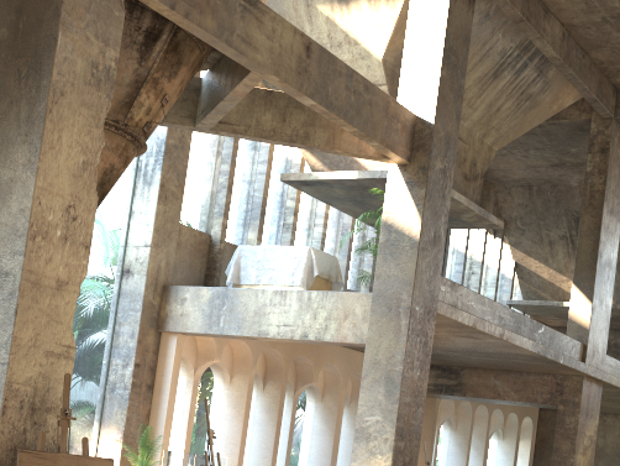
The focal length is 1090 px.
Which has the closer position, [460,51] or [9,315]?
[9,315]

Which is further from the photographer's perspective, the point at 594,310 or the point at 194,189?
the point at 194,189

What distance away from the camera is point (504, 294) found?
91.1 feet

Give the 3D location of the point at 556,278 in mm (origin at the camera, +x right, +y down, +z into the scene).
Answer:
(6278, 1153, 27520)

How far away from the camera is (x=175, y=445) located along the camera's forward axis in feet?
174

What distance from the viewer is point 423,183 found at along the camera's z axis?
14.3 meters

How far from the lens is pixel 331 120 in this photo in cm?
1317

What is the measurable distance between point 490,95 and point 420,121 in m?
5.12

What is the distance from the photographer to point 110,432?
1627cm

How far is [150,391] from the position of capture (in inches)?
653

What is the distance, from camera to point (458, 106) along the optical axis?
1503 centimetres

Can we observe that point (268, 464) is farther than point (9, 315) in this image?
Yes

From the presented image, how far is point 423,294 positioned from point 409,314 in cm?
41

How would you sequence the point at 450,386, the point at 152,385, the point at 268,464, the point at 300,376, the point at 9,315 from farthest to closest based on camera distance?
the point at 450,386, the point at 300,376, the point at 268,464, the point at 152,385, the point at 9,315

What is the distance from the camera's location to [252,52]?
38.2ft

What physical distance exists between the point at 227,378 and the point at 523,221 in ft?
37.0

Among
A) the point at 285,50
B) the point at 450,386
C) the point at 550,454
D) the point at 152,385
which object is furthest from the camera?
the point at 550,454

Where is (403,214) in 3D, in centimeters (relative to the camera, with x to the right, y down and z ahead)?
(123, -23, 1437)

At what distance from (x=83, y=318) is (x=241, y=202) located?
10.4 metres

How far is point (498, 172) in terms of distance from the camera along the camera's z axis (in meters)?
25.6

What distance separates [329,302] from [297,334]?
26.2 inches

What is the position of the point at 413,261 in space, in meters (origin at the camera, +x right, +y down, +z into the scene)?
(1.34, 0.37, 14.11)

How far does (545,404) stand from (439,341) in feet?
12.8
